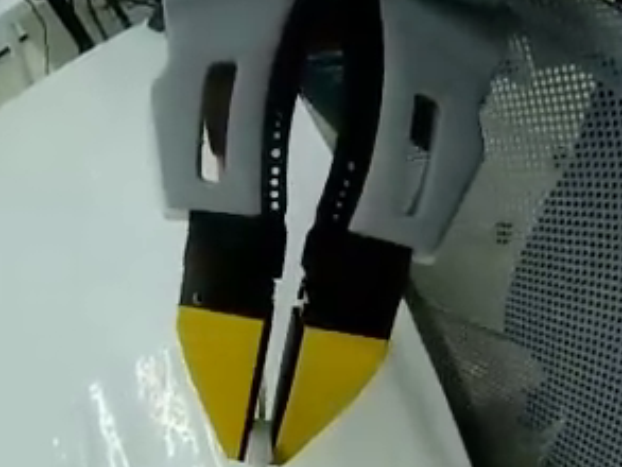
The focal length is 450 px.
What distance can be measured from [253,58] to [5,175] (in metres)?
0.551

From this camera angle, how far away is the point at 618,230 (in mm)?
168

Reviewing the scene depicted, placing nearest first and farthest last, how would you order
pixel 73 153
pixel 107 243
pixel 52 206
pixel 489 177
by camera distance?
pixel 489 177, pixel 107 243, pixel 52 206, pixel 73 153

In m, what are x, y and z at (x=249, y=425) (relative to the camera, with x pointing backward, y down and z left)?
(-0.118, 0.054, 0.017)

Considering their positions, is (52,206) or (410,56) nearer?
(410,56)

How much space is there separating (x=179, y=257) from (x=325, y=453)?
176 millimetres

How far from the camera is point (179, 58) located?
9.6 cm

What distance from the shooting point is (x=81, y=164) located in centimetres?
43.6

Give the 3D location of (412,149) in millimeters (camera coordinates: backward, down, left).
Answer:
(-106, -20, -25)

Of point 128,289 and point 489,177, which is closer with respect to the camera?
point 489,177

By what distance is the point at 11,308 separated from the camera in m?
0.338

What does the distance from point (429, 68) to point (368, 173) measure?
0.029 m

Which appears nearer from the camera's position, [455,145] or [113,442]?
[455,145]

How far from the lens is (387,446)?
20.9cm

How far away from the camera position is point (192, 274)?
11.1cm

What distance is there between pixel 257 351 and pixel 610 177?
0.560 feet

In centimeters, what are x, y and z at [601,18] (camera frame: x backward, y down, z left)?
(-14.9, -9.6, -12.7)

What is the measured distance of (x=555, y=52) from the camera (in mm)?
179

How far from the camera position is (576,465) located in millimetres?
176

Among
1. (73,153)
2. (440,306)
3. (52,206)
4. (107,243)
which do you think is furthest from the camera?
(73,153)

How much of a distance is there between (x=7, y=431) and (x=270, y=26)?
1.110 feet

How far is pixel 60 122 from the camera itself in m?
0.519

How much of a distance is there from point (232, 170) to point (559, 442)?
0.677 feet
